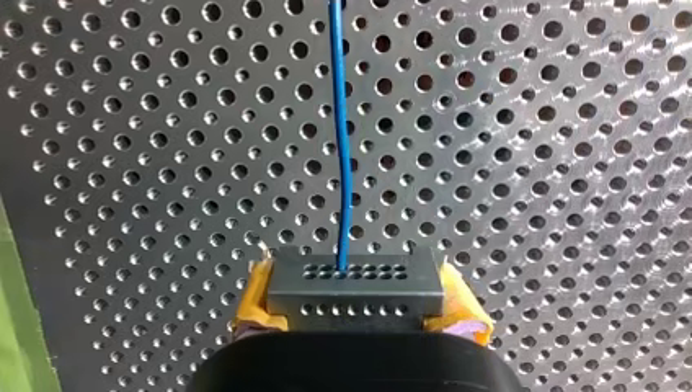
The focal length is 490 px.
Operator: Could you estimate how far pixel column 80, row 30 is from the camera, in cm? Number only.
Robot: 24.2
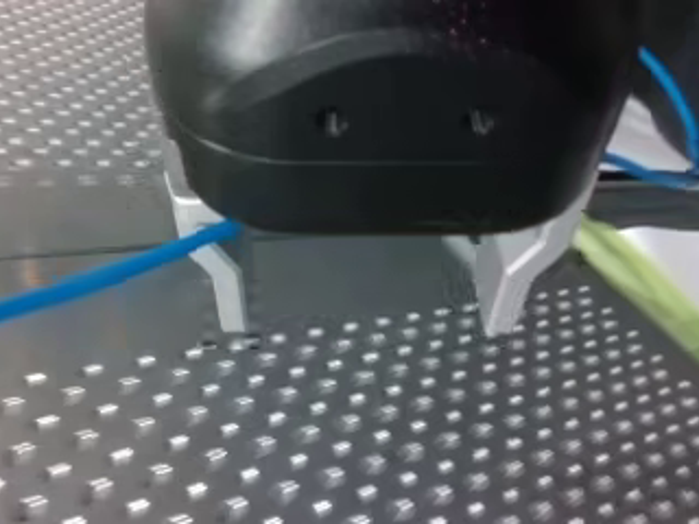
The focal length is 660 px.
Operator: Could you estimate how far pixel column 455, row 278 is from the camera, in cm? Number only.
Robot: 38.0
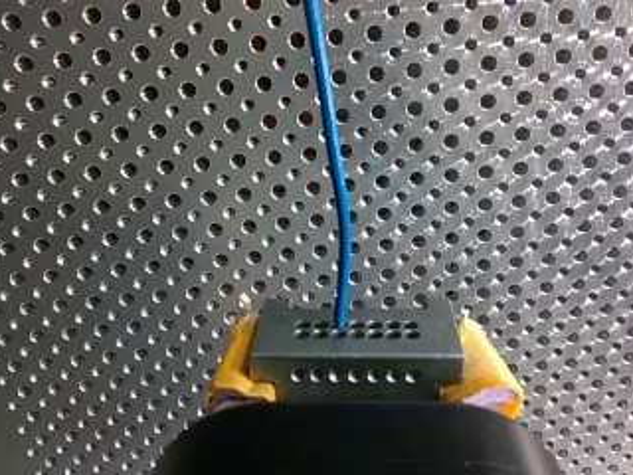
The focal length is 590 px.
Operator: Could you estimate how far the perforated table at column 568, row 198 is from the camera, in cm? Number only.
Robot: 34.8
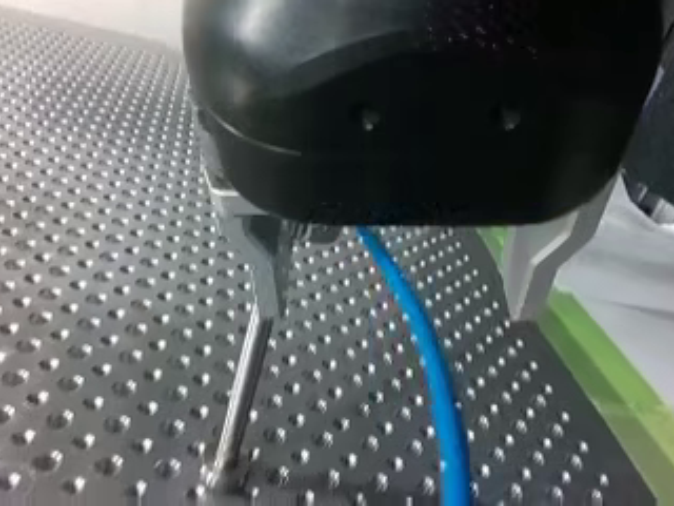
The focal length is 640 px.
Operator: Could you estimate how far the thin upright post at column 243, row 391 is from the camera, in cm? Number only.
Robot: 21.1
